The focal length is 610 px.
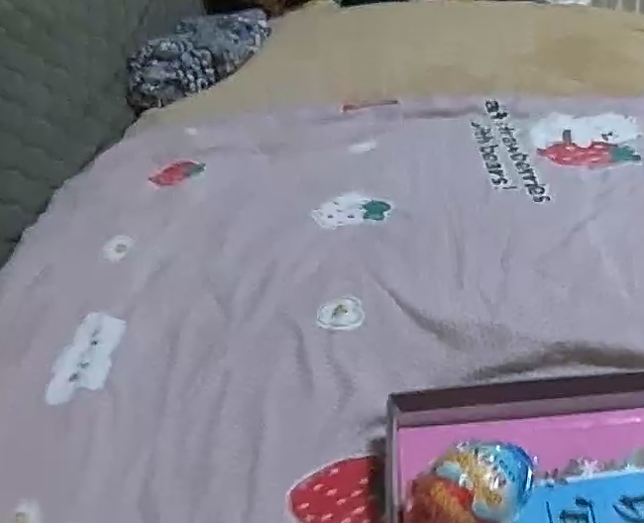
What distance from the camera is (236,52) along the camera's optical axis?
1.117 m

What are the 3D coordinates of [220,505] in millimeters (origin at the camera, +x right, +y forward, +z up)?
(-65, 341, -140)

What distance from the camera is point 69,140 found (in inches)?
34.69

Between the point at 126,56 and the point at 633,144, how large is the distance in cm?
87.9

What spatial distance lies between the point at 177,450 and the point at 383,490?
0.457ft

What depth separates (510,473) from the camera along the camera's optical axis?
28.2cm

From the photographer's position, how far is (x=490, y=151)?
0.643 m

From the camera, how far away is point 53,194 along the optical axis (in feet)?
2.703

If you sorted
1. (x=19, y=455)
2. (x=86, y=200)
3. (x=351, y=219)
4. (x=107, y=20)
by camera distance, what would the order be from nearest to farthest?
(x=19, y=455)
(x=351, y=219)
(x=86, y=200)
(x=107, y=20)

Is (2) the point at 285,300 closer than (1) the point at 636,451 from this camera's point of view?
No

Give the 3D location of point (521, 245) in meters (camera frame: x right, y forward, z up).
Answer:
(0.164, 0.491, 0.016)

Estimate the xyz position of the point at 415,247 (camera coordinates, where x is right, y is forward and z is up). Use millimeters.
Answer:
(77, 508, 12)

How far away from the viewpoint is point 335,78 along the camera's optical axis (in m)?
0.971

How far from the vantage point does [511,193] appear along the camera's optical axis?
0.562m

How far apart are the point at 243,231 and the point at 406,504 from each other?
321 millimetres

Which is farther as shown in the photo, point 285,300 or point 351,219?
point 351,219

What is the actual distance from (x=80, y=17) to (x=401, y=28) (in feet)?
2.048

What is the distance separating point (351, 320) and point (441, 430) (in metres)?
0.118

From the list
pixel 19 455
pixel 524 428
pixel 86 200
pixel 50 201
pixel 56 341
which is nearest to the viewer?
pixel 524 428

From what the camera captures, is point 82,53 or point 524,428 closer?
point 524,428

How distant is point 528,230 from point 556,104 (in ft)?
1.050

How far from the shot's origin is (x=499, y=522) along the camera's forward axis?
27.4 cm

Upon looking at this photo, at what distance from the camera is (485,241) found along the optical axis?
0.501 metres
